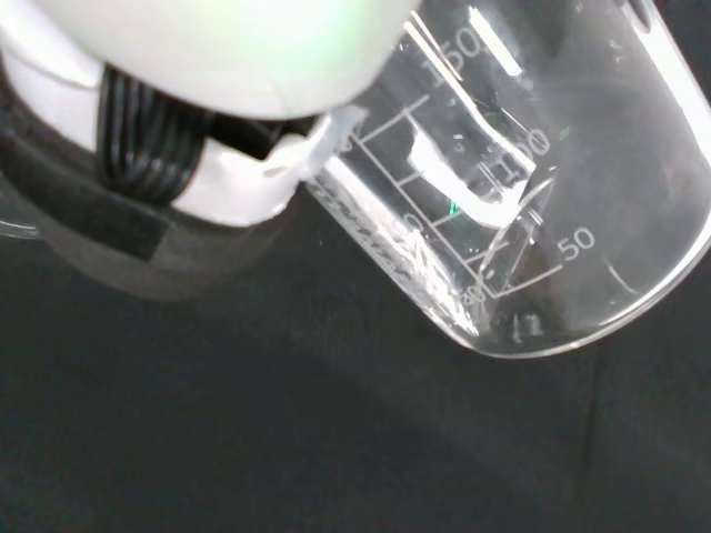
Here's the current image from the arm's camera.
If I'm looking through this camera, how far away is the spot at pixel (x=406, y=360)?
276mm.
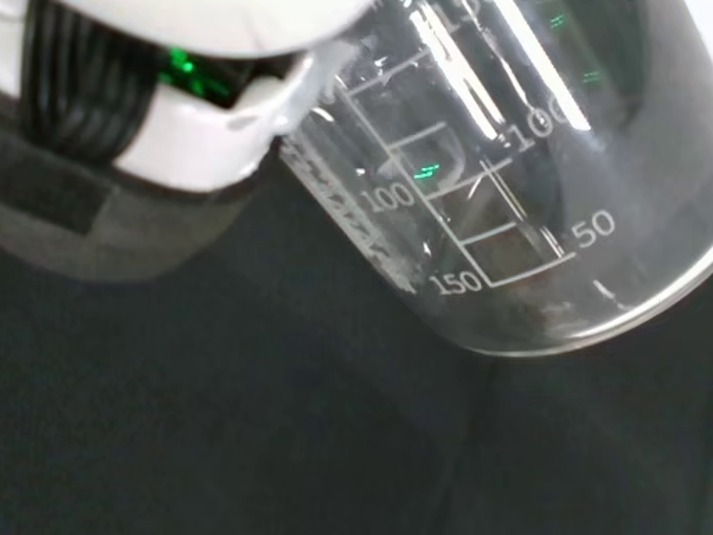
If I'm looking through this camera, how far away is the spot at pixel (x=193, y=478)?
260mm.
